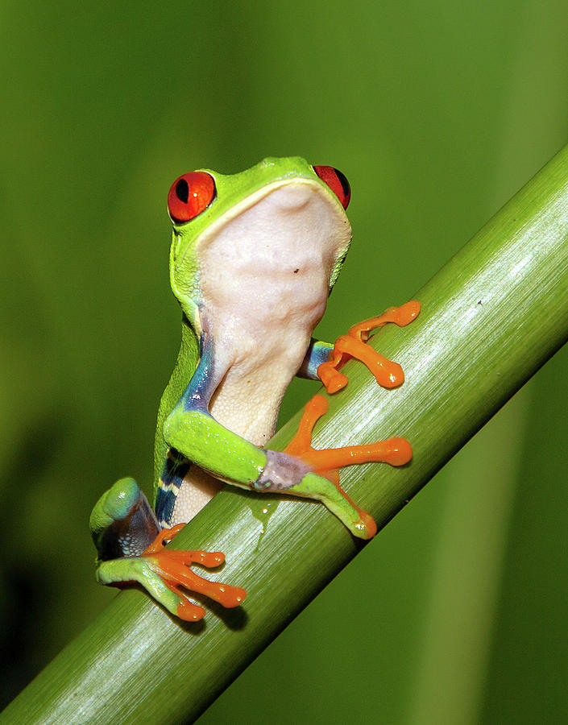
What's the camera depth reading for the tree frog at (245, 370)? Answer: 12.8 centimetres
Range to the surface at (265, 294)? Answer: 12.1 centimetres
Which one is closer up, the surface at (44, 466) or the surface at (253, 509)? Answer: the surface at (253, 509)
